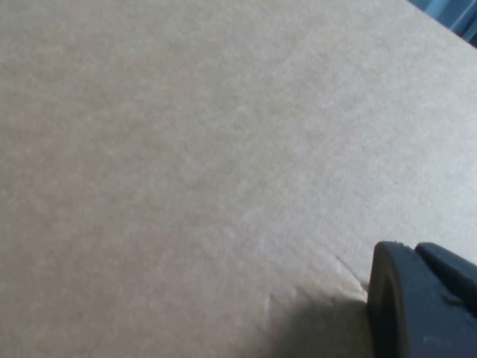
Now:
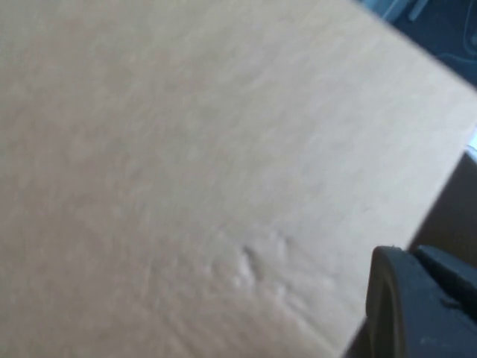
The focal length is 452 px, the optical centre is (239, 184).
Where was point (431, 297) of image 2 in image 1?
on the gripper
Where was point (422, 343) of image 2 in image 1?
on the gripper
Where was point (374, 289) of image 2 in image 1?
on the gripper
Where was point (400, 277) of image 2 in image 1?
on the gripper
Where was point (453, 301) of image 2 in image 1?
on the gripper
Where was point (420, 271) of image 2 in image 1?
on the gripper
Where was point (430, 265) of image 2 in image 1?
on the gripper
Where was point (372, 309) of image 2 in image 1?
on the gripper
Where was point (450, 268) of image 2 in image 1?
on the gripper
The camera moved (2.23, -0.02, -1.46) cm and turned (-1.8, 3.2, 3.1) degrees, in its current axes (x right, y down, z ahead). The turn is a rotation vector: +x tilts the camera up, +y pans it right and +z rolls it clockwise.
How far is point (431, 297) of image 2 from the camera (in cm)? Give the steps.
In image 1: it moves with the camera, so can't triangulate
Depth by eye: about 9.0 cm
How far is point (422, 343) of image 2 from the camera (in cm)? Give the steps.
In image 1: it moves with the camera, so can't triangulate
Depth by eye: about 7.5 cm
